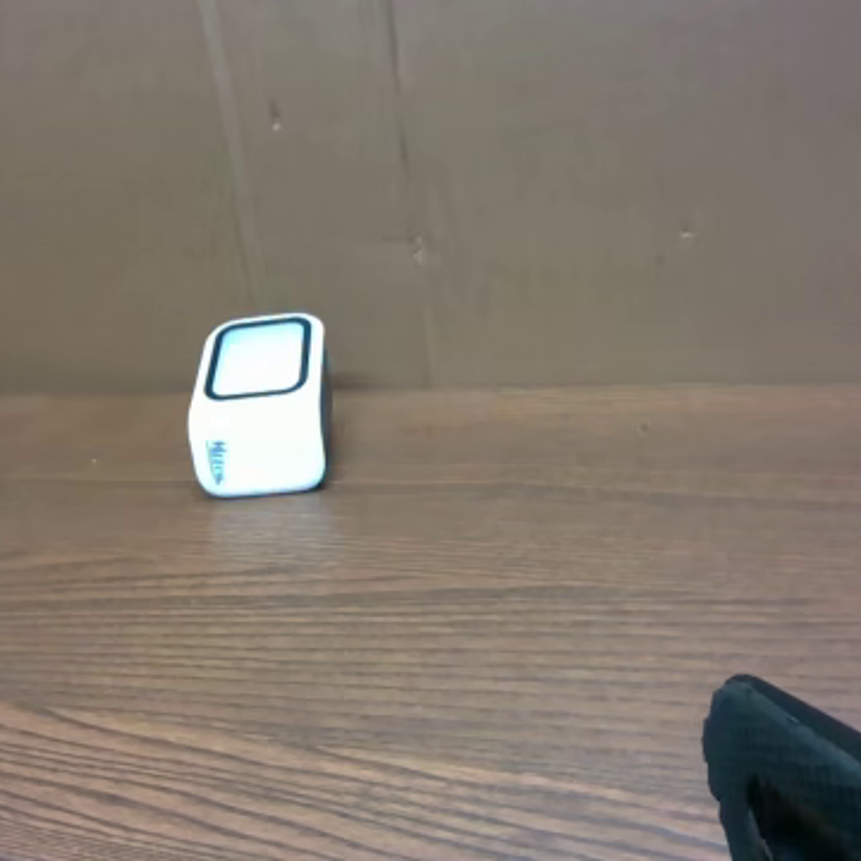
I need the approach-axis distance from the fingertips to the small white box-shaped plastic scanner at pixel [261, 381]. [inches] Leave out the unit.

16.6

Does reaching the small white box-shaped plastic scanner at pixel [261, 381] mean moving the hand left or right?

left

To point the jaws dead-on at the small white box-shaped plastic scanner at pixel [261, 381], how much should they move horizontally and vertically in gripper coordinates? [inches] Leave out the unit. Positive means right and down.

[-2.1, 4.7]

